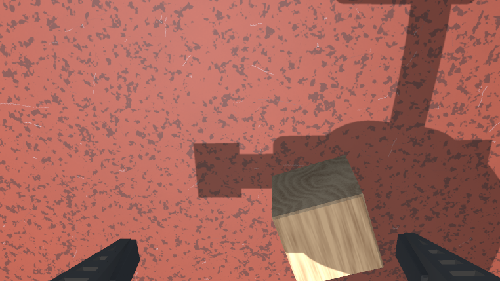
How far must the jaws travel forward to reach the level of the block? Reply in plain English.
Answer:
In the gripper's forward direction, the gap from the tips to the block measures 3.6cm.
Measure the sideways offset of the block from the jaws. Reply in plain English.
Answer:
Relative to the jaws, the side-to-side position of the block is 2.9cm to the right.
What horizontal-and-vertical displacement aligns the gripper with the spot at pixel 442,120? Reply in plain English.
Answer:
Getting the TCP in line with the spot at pixel 442,120 takes 9.9cm to the right and 2.2cm up.
